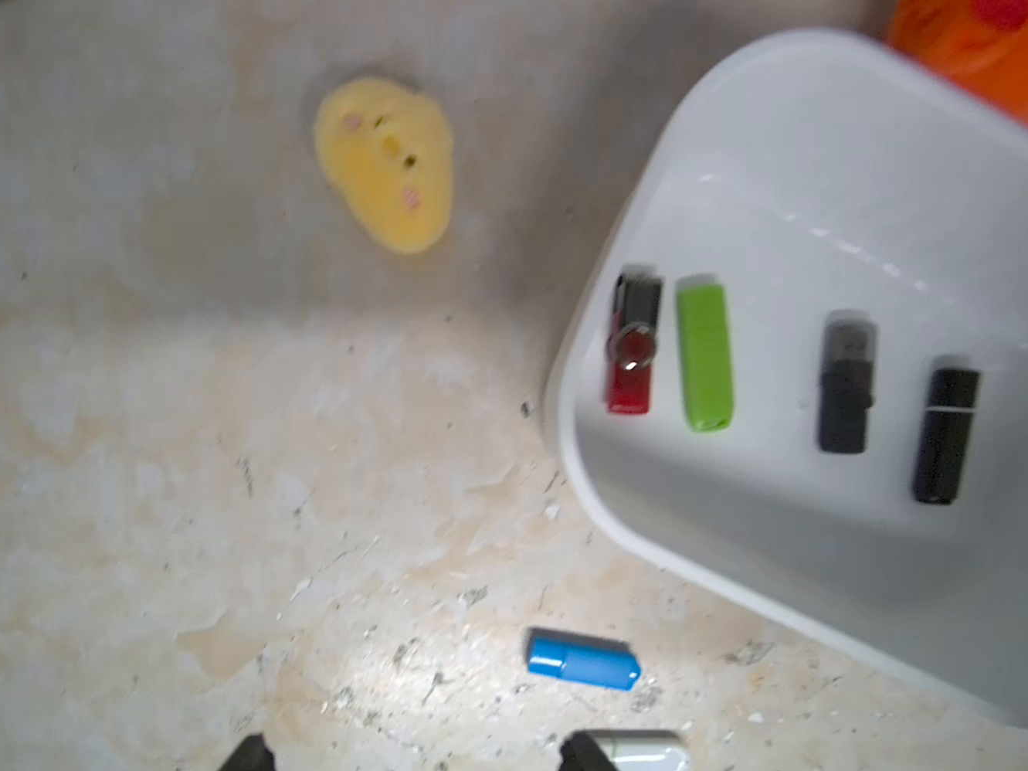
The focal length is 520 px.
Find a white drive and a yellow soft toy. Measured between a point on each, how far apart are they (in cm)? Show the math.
White drive: pixel (655, 752), depth: about 25.1 cm
Yellow soft toy: pixel (386, 165), depth: about 19.6 cm
Offset in the image plane: about 26.8 cm
Depth offset = 25.1 - 19.6 = 5.5 cm
Total distance = sqrt(offset in the image plane^2 + depth offset^2) = sqrt(26.8^2 + 5.5^2) = 27.4 cm
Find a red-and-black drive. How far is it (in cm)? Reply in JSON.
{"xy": [630, 351], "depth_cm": 22.4}
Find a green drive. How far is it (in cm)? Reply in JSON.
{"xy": [705, 355], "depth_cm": 22.4}
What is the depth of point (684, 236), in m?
0.23
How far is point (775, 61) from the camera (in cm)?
16.2
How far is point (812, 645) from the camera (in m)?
0.25
